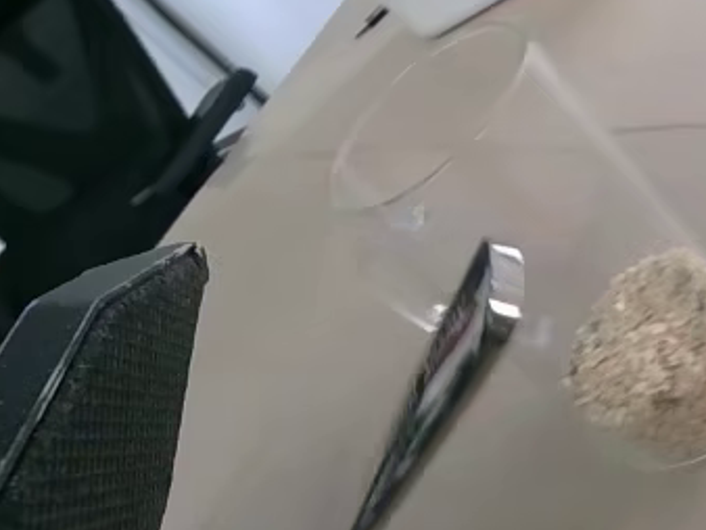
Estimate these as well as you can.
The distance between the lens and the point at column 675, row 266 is 23.8 centimetres.
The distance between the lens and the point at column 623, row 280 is 24.1 centimetres.
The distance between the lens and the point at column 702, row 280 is 23.2 centimetres.
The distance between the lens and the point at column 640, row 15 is 39.3 centimetres.
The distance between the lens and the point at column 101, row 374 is 7.2 centimetres.
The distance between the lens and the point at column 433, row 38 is 57.1 centimetres.
